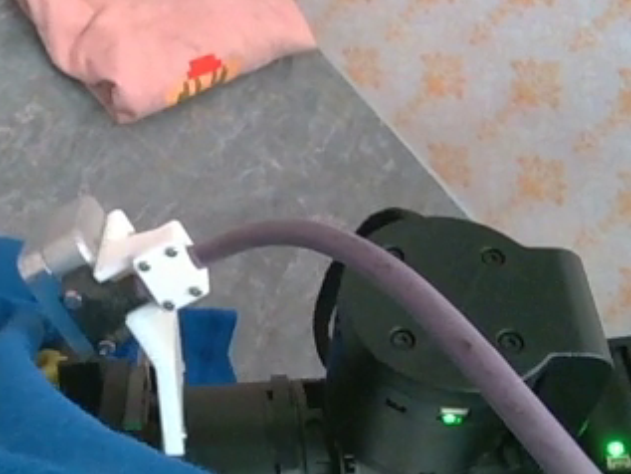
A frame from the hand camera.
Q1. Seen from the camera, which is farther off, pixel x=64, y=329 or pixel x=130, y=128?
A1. pixel x=130, y=128

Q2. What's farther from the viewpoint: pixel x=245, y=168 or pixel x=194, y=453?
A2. Looks like pixel x=245, y=168.

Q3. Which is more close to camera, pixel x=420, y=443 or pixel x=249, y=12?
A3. Pixel x=420, y=443, I think.

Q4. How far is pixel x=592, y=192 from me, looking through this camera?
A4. Close to 79.4 centimeters.

